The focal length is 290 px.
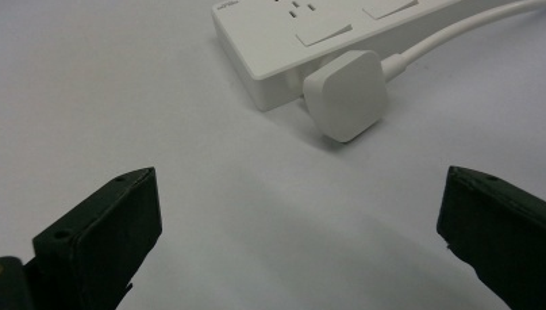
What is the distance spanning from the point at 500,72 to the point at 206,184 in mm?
176

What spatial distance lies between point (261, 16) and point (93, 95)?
0.416 ft

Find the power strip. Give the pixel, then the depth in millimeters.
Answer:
[310, 35], 165 millimeters

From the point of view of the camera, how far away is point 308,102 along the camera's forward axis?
0.14 meters

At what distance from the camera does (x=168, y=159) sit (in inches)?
6.37

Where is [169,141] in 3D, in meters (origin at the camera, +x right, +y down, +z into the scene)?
(-0.060, -0.008, 0.169)

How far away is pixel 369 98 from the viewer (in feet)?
0.47

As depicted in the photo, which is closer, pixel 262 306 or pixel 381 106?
pixel 262 306

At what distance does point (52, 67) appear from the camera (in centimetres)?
22.9

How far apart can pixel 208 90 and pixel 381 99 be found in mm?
106

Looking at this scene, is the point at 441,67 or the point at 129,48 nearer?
the point at 441,67

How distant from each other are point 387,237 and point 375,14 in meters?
0.12

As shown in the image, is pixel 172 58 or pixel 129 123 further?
pixel 172 58

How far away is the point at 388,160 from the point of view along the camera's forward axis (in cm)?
14.4

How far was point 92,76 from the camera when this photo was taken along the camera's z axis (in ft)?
0.71

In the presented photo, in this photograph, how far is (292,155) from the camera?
0.15 meters

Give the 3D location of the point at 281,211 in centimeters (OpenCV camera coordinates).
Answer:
(0.4, 2.6, 13.6)

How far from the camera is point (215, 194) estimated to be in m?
0.14
